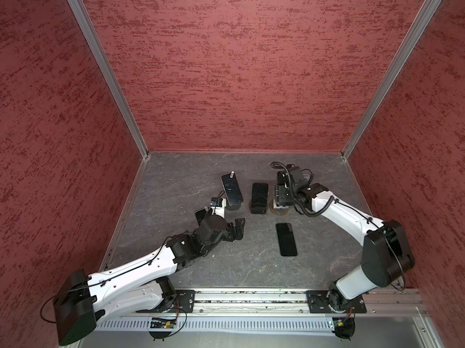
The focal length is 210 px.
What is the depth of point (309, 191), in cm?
63.9
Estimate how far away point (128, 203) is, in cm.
106.5
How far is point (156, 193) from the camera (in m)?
1.056
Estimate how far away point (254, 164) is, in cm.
118.9
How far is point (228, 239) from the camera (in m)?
0.688
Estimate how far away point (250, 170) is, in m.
1.158
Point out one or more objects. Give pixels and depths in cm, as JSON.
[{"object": "white-edged black phone", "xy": [287, 244], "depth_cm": 88.6}, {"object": "black phone on wooden stand", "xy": [259, 191], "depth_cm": 92.1}, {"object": "purple phone on stand", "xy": [231, 186], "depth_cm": 96.2}]
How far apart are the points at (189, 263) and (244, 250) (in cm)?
37.3
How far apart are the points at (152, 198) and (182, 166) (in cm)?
23.8
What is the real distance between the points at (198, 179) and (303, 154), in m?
0.621
